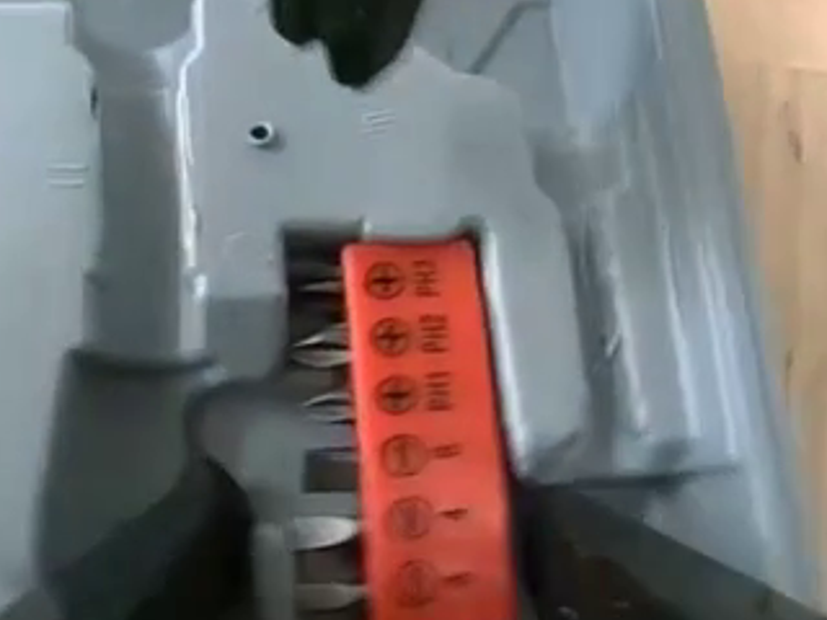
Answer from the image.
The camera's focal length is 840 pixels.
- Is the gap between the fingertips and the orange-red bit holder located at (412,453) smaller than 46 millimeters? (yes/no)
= yes
